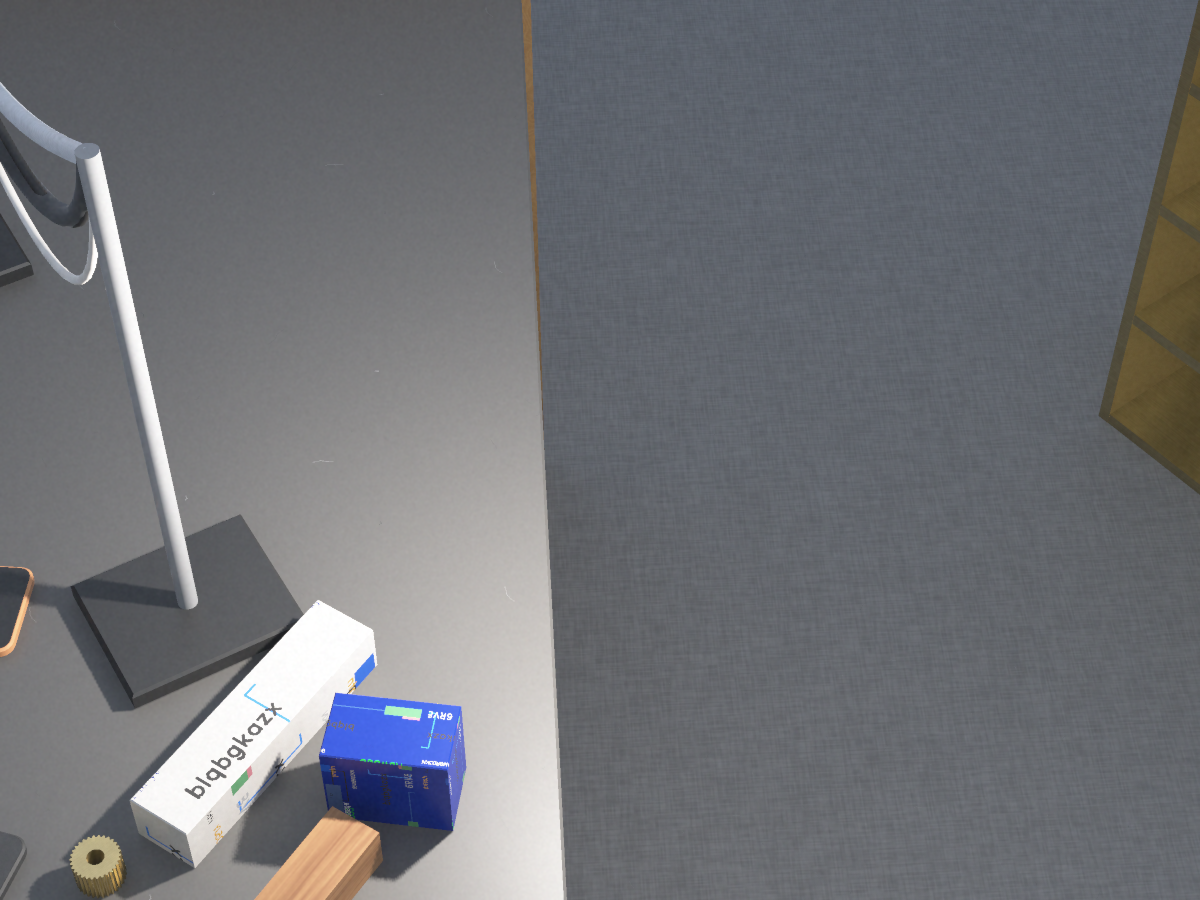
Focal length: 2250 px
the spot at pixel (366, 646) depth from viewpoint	1.48 m
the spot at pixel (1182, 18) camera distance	3.24 m
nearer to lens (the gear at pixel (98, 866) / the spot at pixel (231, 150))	The gear at pixel (98, 866)
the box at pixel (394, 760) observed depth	1.37 m
